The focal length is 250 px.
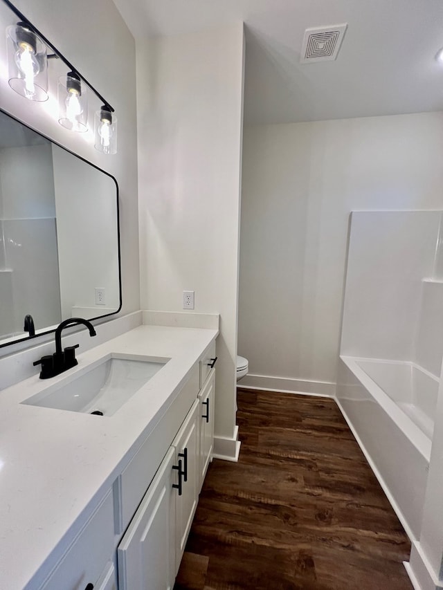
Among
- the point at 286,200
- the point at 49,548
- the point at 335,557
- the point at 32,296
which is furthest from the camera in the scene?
the point at 286,200

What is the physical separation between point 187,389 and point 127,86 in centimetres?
174

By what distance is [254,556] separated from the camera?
1164 mm

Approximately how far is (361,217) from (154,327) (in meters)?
2.05

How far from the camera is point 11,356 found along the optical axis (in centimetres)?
86

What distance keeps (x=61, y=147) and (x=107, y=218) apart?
395 millimetres

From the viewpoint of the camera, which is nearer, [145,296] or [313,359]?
[145,296]

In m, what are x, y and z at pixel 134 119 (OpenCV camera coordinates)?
(-0.55, -1.11, 1.60)

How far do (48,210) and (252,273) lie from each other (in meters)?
1.89

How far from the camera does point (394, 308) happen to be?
232cm

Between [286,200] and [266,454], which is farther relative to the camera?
[286,200]

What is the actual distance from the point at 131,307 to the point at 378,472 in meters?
1.91

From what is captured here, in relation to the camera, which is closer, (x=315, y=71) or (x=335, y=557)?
(x=335, y=557)

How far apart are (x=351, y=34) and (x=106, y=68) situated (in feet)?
4.58

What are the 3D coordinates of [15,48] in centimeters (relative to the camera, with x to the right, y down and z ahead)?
(-65, -78, 80)

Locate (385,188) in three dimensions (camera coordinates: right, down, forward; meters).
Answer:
(1.48, -0.96, 2.29)

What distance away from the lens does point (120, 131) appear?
1472 mm

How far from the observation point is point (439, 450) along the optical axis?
1.02m

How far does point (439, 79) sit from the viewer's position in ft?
5.86

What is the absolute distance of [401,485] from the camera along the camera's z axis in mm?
1379

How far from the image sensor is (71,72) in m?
1.02

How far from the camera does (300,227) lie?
2.47 meters

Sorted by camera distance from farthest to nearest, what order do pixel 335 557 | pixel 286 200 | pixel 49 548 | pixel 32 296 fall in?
1. pixel 286 200
2. pixel 335 557
3. pixel 32 296
4. pixel 49 548
